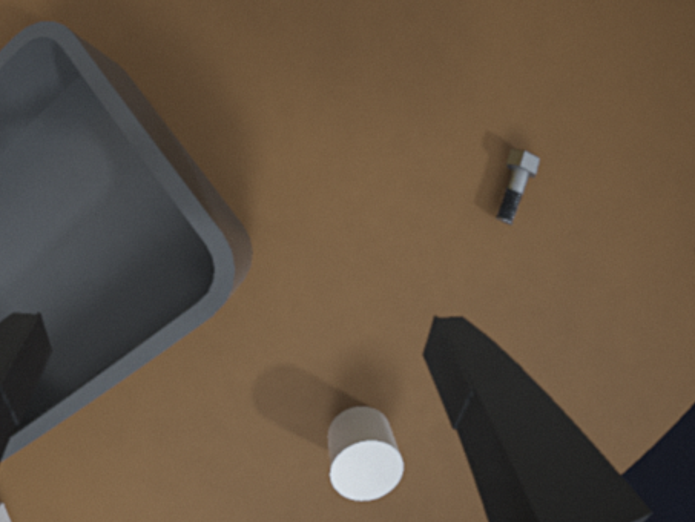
How far does the point at column 263, row 134 lie from the point of view of this shot? 17.1 cm
What is the distance between the bolt at column 516, row 181 and the cylinder at column 362, row 453, measured point to point? 11.8 cm
I'd like the distance from the camera to the point at column 399, row 151. 17.7 cm
Can you tell how far the cylinder at column 362, row 453 is from the camera? 15.9 cm
How far is the point at column 98, row 9 from where the picture was taken? 15.7 cm
I want to know how far the bolt at column 516, row 181 is from the camera. 17.4 cm
What's the distance to the tray at column 48, row 229 from the camera position? 16.4 cm
